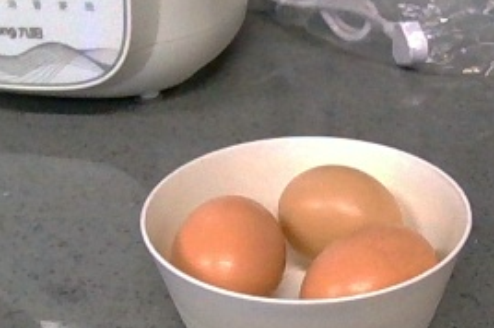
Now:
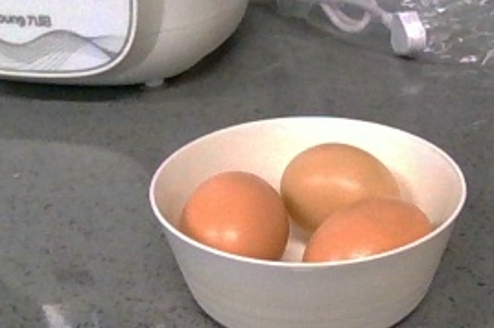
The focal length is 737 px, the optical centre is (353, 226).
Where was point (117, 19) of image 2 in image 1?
[110, 31]
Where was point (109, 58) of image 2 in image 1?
[103, 70]
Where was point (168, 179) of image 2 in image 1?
[160, 206]
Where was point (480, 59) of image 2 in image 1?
[483, 70]
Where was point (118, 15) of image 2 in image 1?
[112, 27]
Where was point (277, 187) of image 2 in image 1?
[274, 211]
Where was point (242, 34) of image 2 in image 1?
[240, 42]
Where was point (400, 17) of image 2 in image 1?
[402, 27]
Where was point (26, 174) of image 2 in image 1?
[16, 192]
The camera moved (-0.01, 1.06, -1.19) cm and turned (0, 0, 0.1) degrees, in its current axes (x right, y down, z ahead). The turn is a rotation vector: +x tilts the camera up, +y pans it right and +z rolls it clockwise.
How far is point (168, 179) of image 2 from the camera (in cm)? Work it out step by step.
Match in image 1: (160, 206)
Lens distortion: small
Without the rotation = (160, 206) rotated by (0, 0, -0.1) degrees = (160, 206)
Disparity in y = 206 − 179 = 27 px
Pixels from centre = 206 − 226 = -20 px
Depth = (focal length × move down − pixels from centre × move ahead) / disparity = (737 × 1.06 − (-20) × (-1.19)) / 27 = (781.22 − 23.8) / 27 = 757.42 / 27 = 28.1 cm
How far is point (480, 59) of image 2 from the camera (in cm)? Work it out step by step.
Match in image 1: (483, 70)
Lens distortion: small
Without the rotation = (483, 70) rotated by (0, 0, -0.1) degrees = (483, 70)
Disparity in y = 70 − 59 = 11 px
Pixels from centre = 70 − 226 = -156 px
Depth = (focal length × move down − pixels from centre × move ahead) / disparity = (737 × 1.06 − (-156) × (-1.19)) / 11 = (781.22 − 185.64) / 11 = 595.58 / 11 = 54.1 cm
